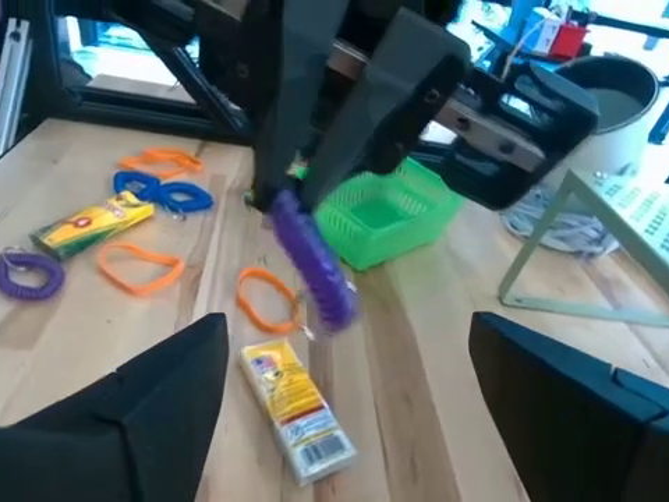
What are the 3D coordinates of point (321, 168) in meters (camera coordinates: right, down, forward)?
(-0.004, -0.022, 0.119)

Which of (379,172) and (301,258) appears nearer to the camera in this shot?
(301,258)

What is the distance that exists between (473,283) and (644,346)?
0.158 m

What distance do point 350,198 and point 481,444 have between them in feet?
0.922

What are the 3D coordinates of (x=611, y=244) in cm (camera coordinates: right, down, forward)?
(31.0, -0.7, 51.7)

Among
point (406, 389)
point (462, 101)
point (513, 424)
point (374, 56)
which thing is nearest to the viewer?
point (513, 424)

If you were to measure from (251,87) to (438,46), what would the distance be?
6.5 centimetres

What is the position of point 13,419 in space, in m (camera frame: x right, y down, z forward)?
(-0.181, 0.095, 0.244)

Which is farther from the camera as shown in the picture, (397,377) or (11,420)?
(397,377)

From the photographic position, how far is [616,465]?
6.4cm

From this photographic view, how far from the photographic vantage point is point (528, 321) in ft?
1.352

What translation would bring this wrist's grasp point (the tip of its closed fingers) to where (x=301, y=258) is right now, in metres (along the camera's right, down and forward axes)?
(-0.014, -0.016, 0.004)

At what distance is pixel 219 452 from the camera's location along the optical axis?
0.255 meters

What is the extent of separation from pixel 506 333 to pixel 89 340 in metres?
0.288

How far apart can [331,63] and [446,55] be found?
0.043 m

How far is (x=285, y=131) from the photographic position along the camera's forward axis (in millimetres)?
117

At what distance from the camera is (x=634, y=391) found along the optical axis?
0.224ft

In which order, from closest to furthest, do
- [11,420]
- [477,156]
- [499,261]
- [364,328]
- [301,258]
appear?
[301,258], [477,156], [11,420], [364,328], [499,261]

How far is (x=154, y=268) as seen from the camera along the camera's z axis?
364 mm

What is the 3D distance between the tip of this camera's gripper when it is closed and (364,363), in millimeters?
232

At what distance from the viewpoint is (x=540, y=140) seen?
0.579 ft

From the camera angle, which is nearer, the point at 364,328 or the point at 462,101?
the point at 462,101

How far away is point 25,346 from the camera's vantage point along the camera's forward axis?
0.281 meters

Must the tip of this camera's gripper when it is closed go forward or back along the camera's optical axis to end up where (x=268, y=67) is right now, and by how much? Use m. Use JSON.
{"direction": "forward", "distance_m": 0.045}

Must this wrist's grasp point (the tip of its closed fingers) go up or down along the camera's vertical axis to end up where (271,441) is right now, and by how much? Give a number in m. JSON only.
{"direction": "down", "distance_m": 0.095}

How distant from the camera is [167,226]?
0.413 metres

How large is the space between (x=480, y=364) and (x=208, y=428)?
6.0 centimetres
